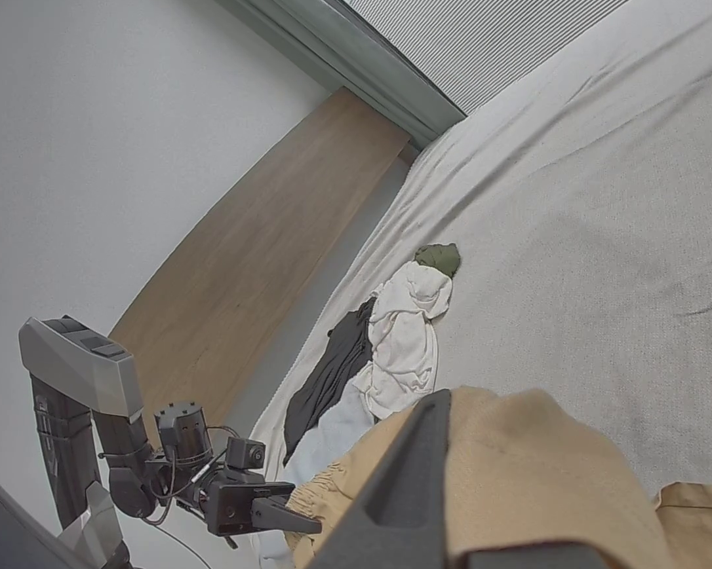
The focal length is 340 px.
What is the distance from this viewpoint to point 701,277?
168 mm

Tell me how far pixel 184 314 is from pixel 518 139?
1.003 meters

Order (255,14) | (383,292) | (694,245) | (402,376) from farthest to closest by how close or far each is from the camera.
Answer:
(255,14), (383,292), (402,376), (694,245)

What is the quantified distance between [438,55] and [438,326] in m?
1.161

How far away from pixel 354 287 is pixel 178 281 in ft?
1.727

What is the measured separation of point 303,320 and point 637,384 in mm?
1015

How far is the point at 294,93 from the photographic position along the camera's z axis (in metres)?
1.348

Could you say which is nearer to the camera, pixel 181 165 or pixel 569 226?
pixel 569 226

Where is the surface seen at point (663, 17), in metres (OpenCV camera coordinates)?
(0.551, -0.491, 0.328)

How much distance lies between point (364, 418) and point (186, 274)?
2.491 feet

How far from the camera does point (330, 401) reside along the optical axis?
60.1 cm

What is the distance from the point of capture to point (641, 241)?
0.235m

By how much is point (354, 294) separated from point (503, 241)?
0.552 meters

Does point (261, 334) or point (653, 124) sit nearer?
point (653, 124)

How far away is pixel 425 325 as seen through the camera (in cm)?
49.9

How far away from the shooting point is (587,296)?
10.69 inches

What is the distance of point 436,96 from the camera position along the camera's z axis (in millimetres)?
1178

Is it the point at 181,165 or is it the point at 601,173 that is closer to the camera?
the point at 601,173

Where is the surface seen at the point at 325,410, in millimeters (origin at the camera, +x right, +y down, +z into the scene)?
(-58, 218, 598)

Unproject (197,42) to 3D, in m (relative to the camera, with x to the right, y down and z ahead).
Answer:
(-0.734, -0.954, 1.196)

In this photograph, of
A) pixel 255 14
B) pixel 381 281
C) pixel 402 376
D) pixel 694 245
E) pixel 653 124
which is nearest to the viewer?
pixel 694 245

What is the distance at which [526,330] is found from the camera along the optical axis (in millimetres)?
325

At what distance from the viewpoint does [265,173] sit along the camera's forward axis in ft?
3.825
